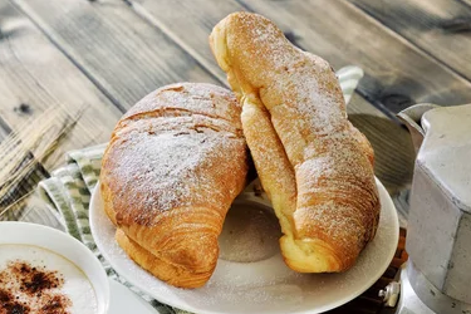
Input: Which object has the greater depth, point (x=136, y=175) or the coffee foam located at (x=0, y=312)?
Output: Point (x=136, y=175), by depth.
Input: Checking: how far is the white plate located at (x=261, y=274) from my camera right now? In metres, please.
Output: It's 0.658 meters away.
Input: Could you estimate how far point (x=186, y=138) is from the camera? In metres, please.
Output: The depth is 0.671 meters.
Input: camera to the elongated pastry located at (x=300, y=143) distance pls
In metres, please.
Output: Depth: 0.666 meters.
